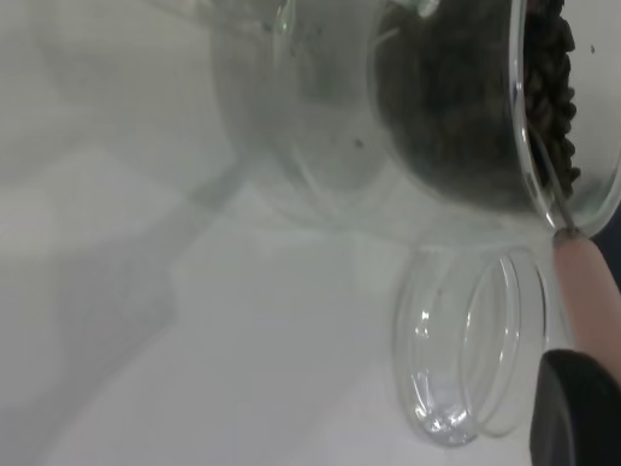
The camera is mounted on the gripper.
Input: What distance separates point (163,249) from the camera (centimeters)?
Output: 19.2 cm
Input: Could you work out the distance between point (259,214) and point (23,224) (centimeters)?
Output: 7.1 cm
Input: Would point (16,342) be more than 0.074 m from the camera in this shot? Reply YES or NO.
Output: YES
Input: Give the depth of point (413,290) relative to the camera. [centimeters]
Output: 27.8 cm
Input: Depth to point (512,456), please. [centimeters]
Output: 34.8 cm
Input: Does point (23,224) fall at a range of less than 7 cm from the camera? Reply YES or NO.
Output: NO
